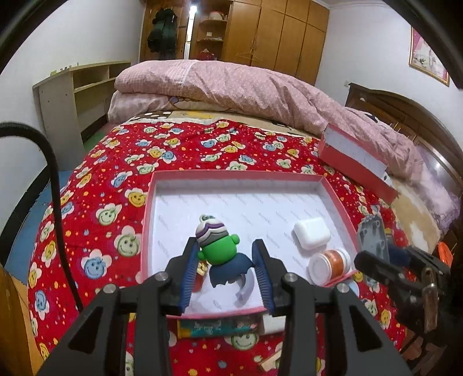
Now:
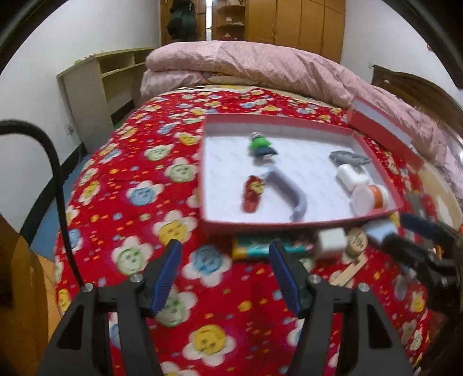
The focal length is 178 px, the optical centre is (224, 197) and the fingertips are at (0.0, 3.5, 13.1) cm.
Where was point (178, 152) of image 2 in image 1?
[126, 218]
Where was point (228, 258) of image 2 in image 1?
[174, 335]
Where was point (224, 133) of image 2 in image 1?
[175, 190]
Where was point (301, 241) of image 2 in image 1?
[244, 321]
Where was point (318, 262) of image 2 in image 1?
[263, 336]
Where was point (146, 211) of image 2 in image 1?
[99, 285]
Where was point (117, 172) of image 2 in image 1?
[71, 235]
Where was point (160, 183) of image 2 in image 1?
[109, 255]
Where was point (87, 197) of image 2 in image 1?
[47, 259]
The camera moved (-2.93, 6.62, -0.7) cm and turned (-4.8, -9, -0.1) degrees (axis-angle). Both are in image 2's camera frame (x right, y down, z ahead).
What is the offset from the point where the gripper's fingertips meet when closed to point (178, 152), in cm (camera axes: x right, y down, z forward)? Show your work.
Same point in image 1: (126, 218)
Lens distortion: too large to triangulate
Depth ≈ 22.5 cm
Right of the camera ≈ -6.0 cm
Down from the camera ≈ -6.1 cm
Offset = (right, down, depth) - fingertips = (-6.0, -6.1, 22.5) - (0.0, 3.5, 13.1) = (-6.0, -9.6, 9.4) cm
Between the fingers? no
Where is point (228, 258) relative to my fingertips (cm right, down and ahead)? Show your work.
Same point in image 1: (174, 335)
Lens distortion: too large to triangulate
Depth ≈ 15.0 cm
Right of the camera ≈ 0.4 cm
Down from the camera ≈ 5.3 cm
Offset = (right, down, depth) - fingertips = (0.4, 5.3, 15.0) - (0.0, 3.5, 13.1) = (0.4, 1.8, 1.9) cm
Between the fingers? no
